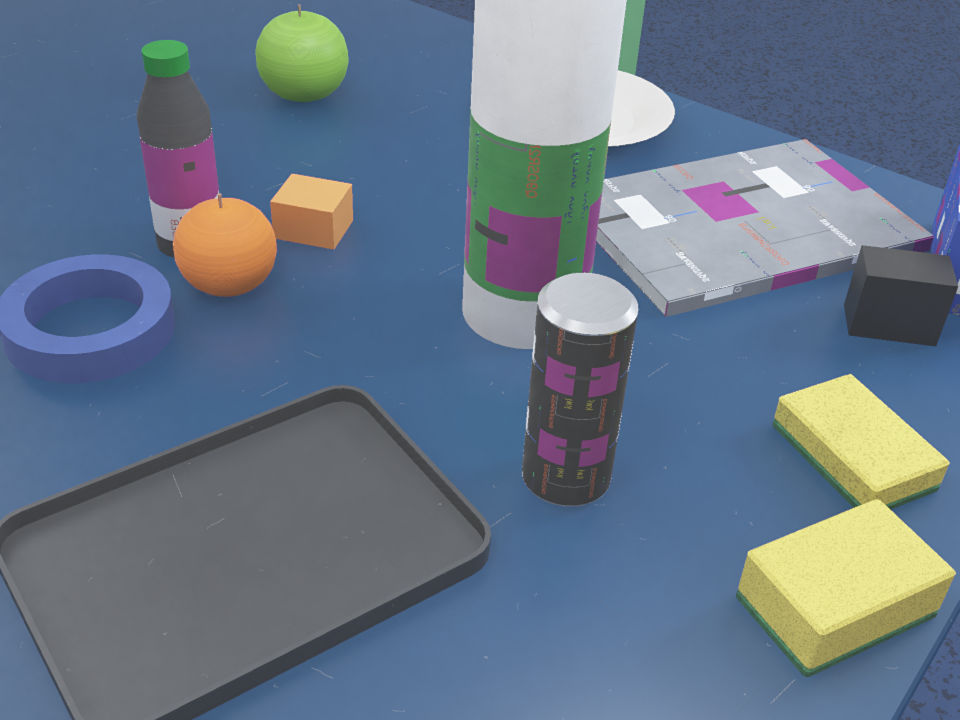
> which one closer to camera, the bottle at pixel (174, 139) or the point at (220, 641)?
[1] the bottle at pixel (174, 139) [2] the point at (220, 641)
[2]
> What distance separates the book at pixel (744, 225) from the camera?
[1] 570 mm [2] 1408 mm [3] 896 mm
[3]
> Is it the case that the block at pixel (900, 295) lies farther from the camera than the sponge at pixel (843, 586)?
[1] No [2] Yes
[2]
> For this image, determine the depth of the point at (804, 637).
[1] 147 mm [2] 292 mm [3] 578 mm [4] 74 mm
[3]
